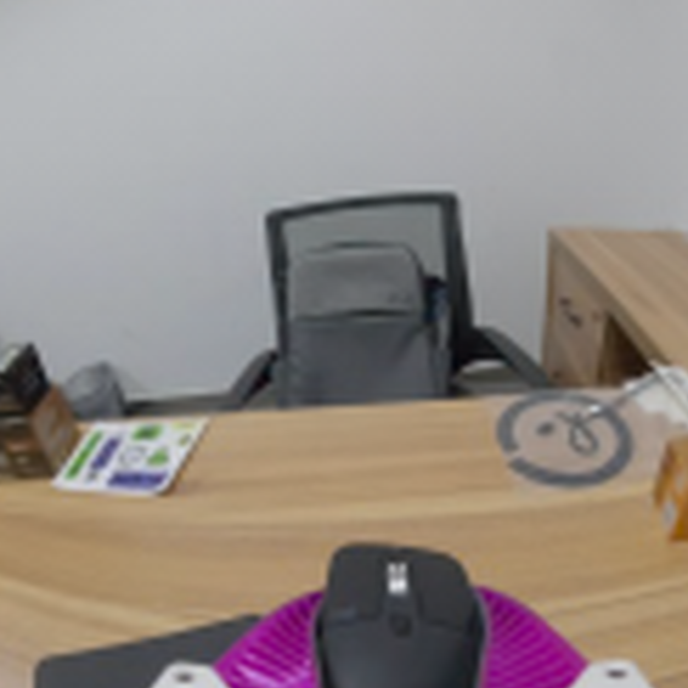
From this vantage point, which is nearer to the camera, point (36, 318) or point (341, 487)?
point (341, 487)

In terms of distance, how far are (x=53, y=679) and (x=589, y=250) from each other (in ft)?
4.123

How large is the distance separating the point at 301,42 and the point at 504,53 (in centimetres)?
63.7

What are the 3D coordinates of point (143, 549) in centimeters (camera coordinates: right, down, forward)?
(-21.6, 20.4, 45.2)

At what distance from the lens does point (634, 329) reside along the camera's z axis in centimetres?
74.4

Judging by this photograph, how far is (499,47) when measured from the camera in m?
1.309

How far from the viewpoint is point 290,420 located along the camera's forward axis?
2.038 feet

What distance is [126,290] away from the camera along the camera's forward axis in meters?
1.822

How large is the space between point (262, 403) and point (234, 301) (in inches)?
31.73

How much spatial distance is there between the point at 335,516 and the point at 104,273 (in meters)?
1.703

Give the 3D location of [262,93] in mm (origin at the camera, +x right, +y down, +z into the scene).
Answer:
(-290, -829, 1459)

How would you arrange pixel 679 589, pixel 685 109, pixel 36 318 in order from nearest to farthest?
pixel 679 589 < pixel 685 109 < pixel 36 318

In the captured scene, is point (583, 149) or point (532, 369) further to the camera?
point (583, 149)

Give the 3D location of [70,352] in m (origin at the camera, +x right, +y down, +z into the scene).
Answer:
(-1.235, -0.003, 1.970)

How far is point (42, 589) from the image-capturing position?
0.407 metres

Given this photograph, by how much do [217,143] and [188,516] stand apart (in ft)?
4.573

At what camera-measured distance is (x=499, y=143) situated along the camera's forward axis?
1457mm

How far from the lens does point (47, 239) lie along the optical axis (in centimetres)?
174.3

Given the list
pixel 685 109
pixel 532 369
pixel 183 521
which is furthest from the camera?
pixel 685 109

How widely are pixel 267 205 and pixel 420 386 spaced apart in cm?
98.2

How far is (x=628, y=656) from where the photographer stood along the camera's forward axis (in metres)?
0.272

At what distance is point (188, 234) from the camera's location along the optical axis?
170.3cm

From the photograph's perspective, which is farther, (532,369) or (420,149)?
(420,149)
